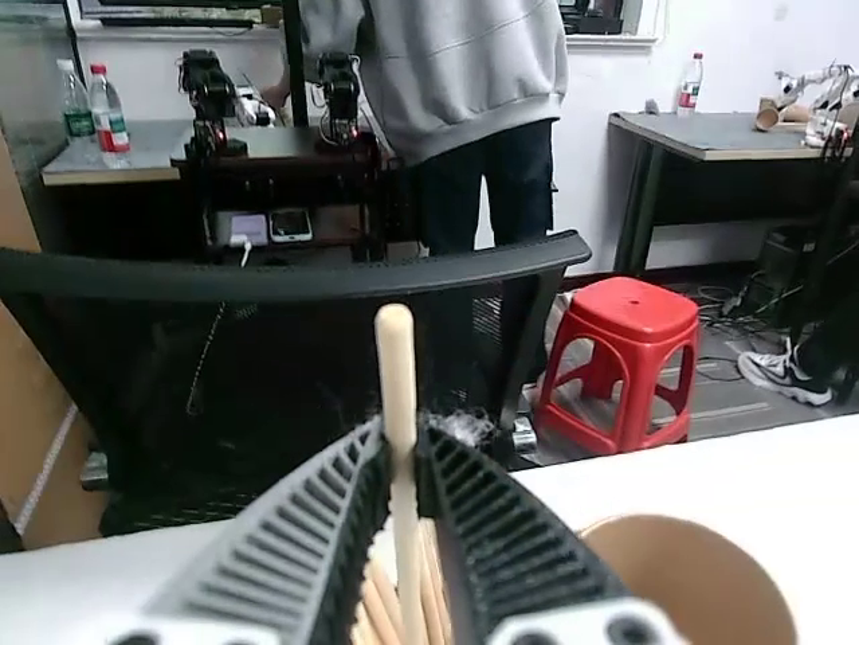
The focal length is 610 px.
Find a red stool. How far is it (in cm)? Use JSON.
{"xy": [636, 323], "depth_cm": 137.9}
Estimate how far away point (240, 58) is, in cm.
177.2
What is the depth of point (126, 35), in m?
1.68
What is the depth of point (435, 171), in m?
1.24
